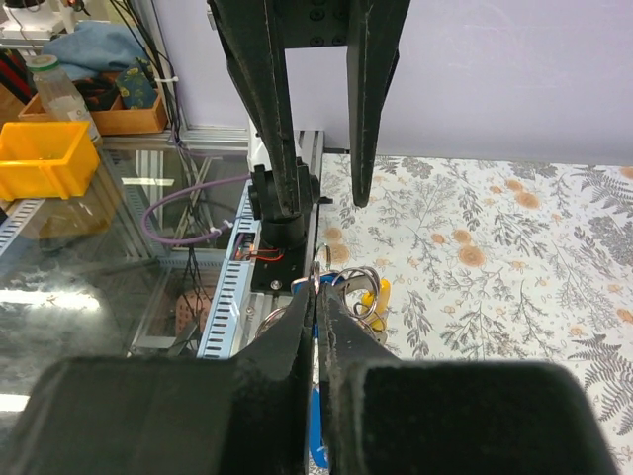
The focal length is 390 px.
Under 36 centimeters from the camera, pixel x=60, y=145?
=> nope
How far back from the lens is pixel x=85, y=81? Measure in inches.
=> about 31 inches
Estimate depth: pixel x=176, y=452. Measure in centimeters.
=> about 3 centimeters
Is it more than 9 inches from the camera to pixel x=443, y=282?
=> yep
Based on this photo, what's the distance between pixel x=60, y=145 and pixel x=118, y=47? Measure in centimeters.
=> about 31 centimeters
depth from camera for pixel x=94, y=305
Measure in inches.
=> about 20 inches
